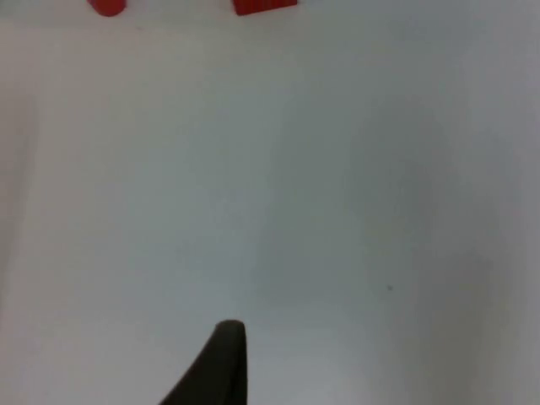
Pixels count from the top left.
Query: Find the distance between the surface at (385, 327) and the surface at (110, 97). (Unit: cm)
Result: 26.4 centimeters
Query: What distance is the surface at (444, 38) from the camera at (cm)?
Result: 37.2 centimeters
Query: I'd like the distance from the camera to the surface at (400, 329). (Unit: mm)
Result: 336 millimeters
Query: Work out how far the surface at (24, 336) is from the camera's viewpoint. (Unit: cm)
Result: 37.0 centimeters
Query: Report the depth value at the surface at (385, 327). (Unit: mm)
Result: 337 millimeters
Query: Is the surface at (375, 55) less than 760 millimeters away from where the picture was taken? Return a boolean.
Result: true
